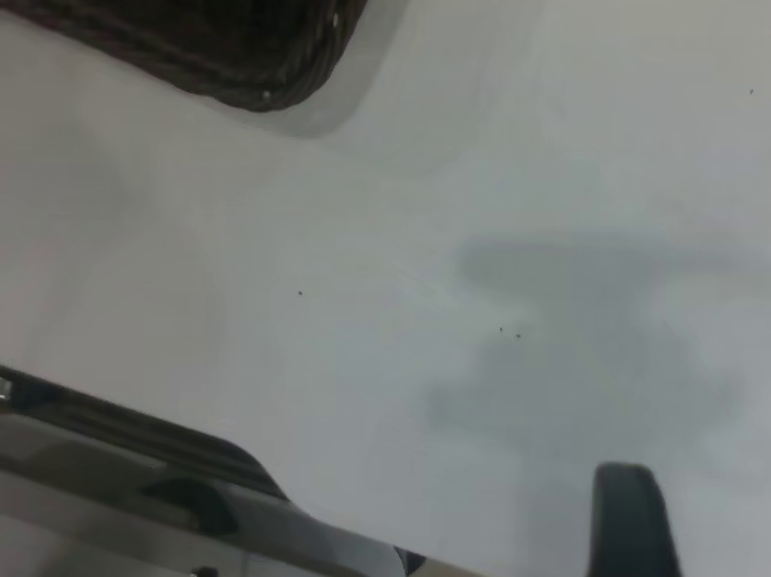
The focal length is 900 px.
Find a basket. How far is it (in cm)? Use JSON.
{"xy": [243, 23], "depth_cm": 44.2}
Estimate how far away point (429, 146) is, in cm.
47.9
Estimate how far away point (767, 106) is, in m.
0.483
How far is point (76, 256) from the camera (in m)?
0.477
